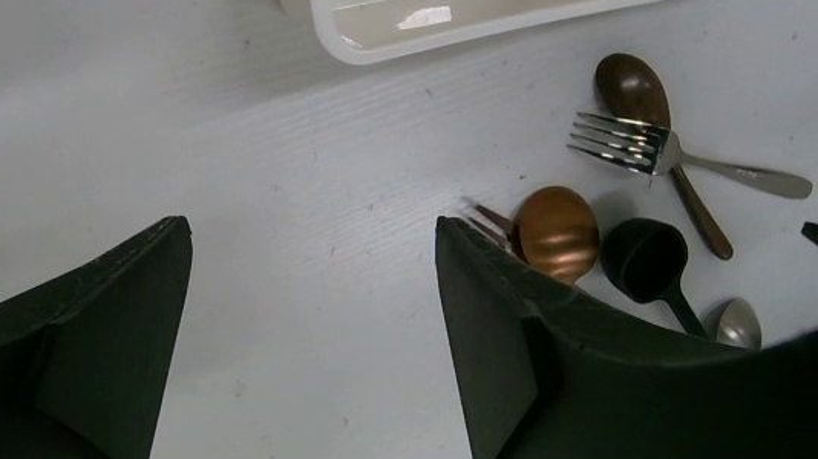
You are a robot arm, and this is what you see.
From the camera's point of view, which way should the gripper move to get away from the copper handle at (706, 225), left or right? left
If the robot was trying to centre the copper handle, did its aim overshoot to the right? no
